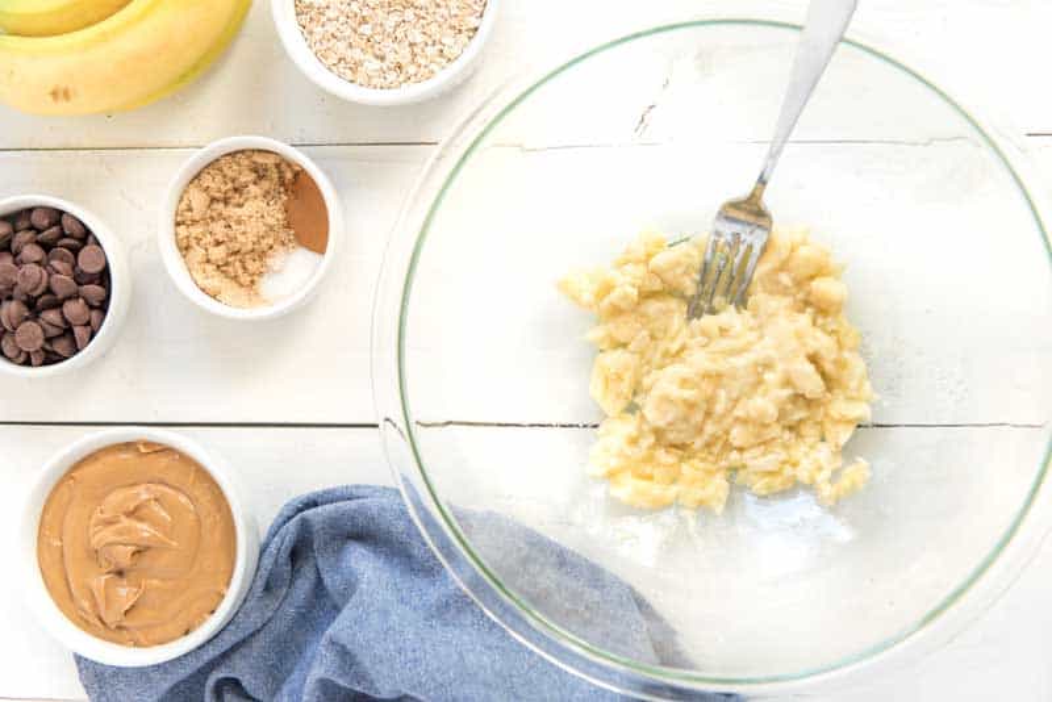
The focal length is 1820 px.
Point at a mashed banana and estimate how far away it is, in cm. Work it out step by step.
Position in the image: (722, 376)
Edges: (588, 337), (867, 408)
Size in pixels = √((867 - 588)² + (408 - 337)²) = 288 px
Physical size ≈ 10.9 cm
Depth = focal length · physical size / size in pixels = 1820 · 10.9 / 288 = 68.9 cm
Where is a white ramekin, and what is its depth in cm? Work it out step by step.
Position in the image: (82, 635)
Edges: (24, 585), (250, 514)
Size in pixels = √((250 - 24)² + (585 - 514)²) = 237 px
Physical size ≈ 9.3 cm
Depth = focal length · physical size / size in pixels = 1820 · 9.3 / 237 = 71.4 cm
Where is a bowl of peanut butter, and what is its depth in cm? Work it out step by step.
Position in the image: (136, 546)
Edges: (91, 656), (180, 435)
Size in pixels = √((180 - 91)² + (656 - 435)²) = 238 px
Physical size ≈ 9.3 cm
Depth = focal length · physical size / size in pixels = 1820 · 9.3 / 238 = 71.1 cm
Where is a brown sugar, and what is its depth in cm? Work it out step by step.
Position in the image: (237, 224)
Edges: (216, 299), (257, 150)
Size in pixels = √((257 - 216)² + (299 - 150)²) = 155 px
Physical size ≈ 6.2 cm
Depth = focal length · physical size / size in pixels = 1820 · 6.2 / 155 = 72.8 cm
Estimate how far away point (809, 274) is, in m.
0.69
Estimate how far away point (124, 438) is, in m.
0.72
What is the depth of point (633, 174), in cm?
70.4
